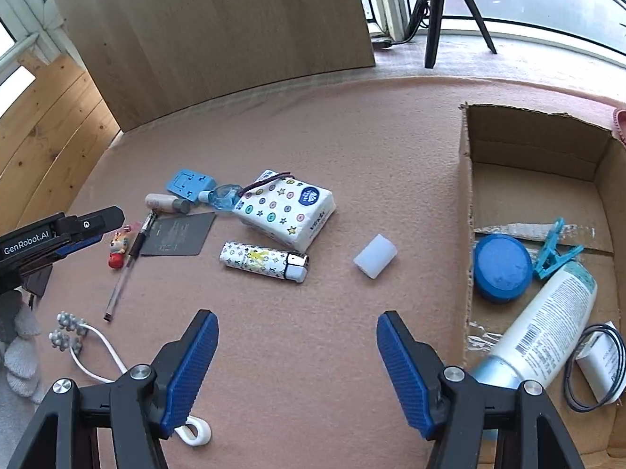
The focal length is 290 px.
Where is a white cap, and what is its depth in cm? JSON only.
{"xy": [375, 256], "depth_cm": 20.8}
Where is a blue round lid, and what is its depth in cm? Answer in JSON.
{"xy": [502, 268], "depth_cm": 16.1}
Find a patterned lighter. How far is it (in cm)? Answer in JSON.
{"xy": [264, 261], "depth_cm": 23.7}
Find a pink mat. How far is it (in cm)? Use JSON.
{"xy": [295, 139], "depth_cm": 32.1}
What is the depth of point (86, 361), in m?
0.26
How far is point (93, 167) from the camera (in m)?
0.52
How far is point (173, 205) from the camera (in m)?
0.31
